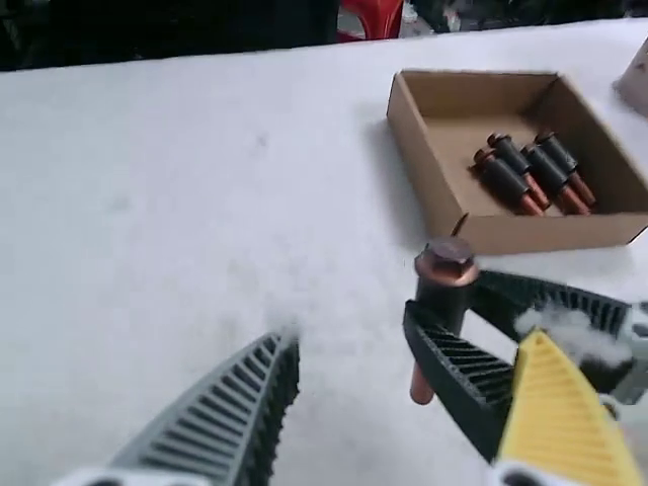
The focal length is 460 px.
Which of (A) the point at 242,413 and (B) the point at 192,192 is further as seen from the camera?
(B) the point at 192,192

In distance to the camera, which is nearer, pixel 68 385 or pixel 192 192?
pixel 68 385

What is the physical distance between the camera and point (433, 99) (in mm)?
391

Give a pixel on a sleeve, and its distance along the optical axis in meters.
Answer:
[442,302], 0.150 meters

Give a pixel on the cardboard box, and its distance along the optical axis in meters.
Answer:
[567,230], 0.305 meters

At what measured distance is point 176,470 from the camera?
0.08 m

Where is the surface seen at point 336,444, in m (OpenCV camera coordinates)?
(0.006, 0.102, 0.231)

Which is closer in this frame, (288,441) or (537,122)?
(288,441)

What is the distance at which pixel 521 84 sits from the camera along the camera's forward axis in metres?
0.39

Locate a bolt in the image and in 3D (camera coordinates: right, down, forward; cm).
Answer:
(444, 265), at (3.8, 0.7, 14.5)

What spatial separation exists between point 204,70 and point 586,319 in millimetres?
385

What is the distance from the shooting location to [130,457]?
0.08 m

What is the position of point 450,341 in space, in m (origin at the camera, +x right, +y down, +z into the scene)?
(0.039, 0.031, 0.142)

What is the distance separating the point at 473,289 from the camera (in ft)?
0.50

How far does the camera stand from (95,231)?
0.979ft

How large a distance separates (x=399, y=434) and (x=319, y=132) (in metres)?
0.24

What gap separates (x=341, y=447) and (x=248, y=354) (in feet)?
0.47

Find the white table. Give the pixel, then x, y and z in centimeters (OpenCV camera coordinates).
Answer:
(152, 203), at (-12.0, -2.8, 31.8)

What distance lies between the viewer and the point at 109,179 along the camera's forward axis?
32.7cm

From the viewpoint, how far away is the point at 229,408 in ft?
0.31

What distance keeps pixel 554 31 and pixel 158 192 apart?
0.49m
